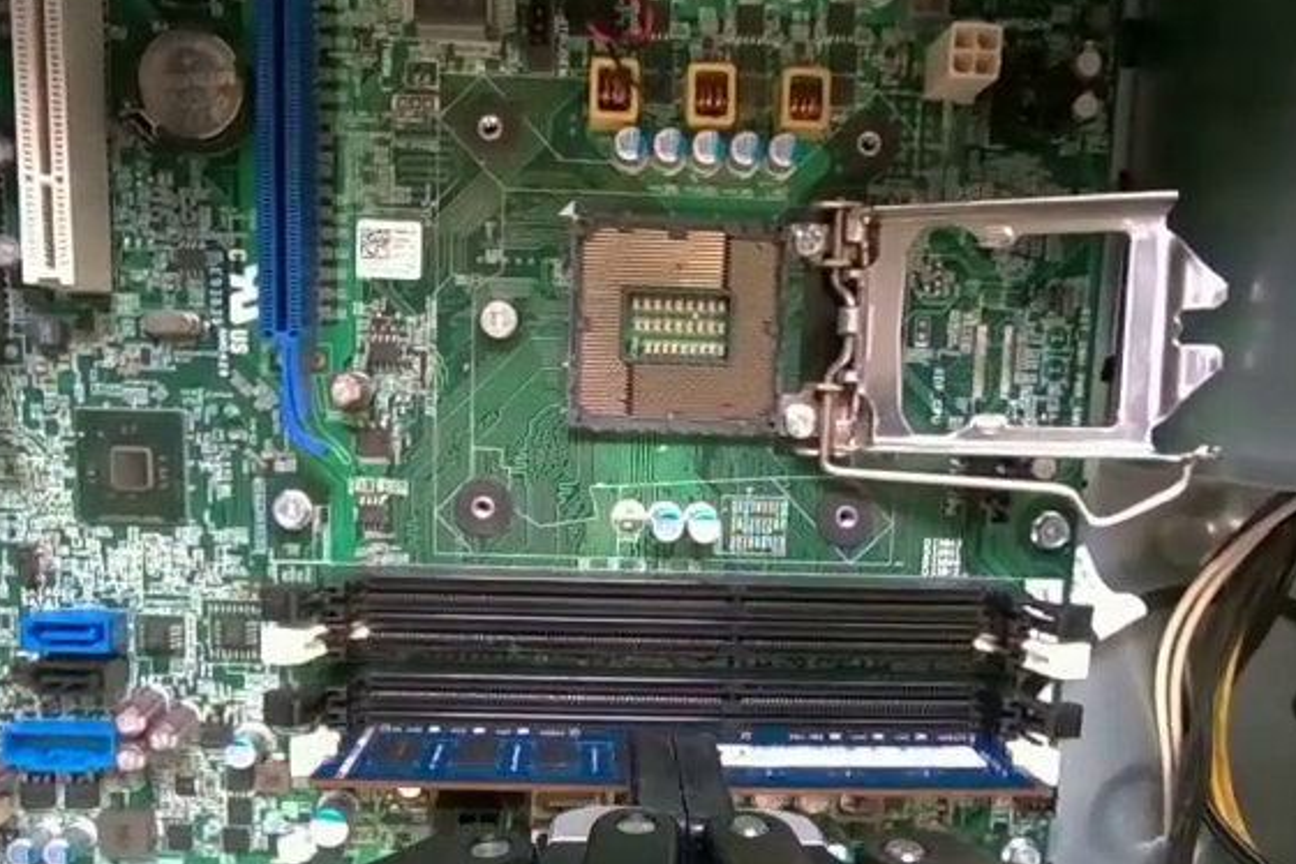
A gripper closing on the CPU socket needs an opening of about 4.1 centimetres.
The camera sees the green motherboard at a depth of 18.7 centimetres.
The segment joining the ram at pixel (481, 758) and the green motherboard at pixel (467, 453) has a length of 6.1 centimetres.
